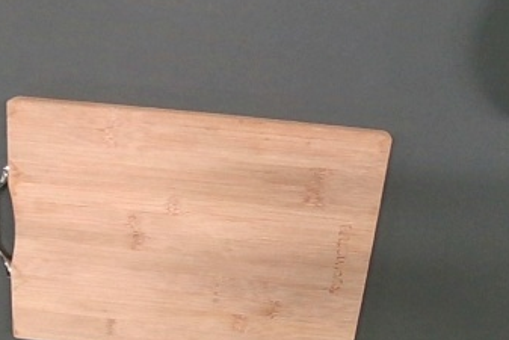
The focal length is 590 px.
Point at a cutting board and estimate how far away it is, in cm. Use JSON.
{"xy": [192, 233], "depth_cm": 52.9}
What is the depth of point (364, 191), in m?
0.508
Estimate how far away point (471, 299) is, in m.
0.546
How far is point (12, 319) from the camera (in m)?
0.581
